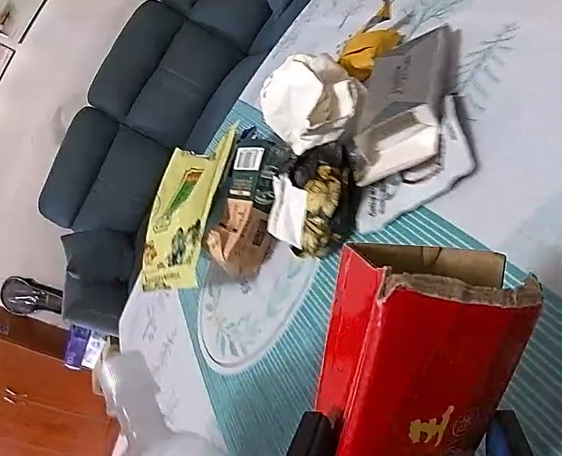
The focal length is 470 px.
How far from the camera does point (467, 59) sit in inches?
11.73

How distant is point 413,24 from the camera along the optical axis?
0.381 metres

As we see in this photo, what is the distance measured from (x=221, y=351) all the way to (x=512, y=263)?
267 mm

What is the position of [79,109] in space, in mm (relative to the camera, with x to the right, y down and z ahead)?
(-1069, -638, 2232)

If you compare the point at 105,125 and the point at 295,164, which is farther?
the point at 105,125

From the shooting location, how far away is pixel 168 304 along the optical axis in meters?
0.569

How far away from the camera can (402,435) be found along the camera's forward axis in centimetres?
8.0

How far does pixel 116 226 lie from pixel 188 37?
3.044 ft

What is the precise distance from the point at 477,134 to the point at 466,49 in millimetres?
87

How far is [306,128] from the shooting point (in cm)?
33.9

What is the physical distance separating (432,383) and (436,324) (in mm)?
12

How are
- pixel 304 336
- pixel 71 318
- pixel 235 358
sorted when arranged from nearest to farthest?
1. pixel 304 336
2. pixel 235 358
3. pixel 71 318

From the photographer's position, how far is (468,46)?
0.304 metres

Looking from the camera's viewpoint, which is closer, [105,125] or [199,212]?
[199,212]

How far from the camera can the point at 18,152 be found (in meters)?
2.185

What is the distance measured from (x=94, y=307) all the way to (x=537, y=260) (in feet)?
6.032

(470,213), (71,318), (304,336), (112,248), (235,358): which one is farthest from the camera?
(112,248)

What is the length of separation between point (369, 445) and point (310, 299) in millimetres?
234

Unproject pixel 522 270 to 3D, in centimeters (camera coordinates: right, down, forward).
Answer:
(11.1, 1.8, 19.5)

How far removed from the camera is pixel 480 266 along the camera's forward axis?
109mm

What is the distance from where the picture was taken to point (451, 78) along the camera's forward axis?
30.1 cm

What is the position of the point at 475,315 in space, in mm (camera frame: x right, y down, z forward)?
(33, 15, 74)

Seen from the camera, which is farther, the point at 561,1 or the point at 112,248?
the point at 112,248
